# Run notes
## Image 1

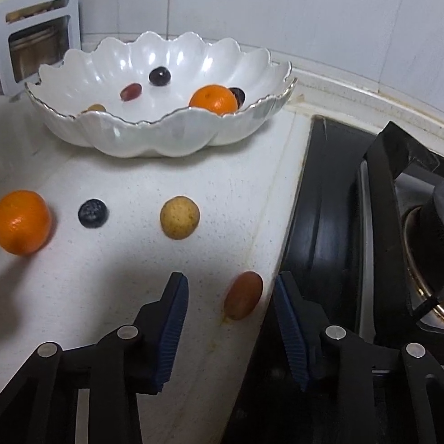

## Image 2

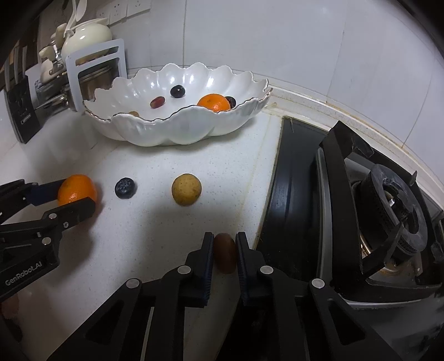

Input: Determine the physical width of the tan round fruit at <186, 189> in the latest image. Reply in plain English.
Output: The tan round fruit at <186, 189> in the latest image has a width of 2.8 cm.
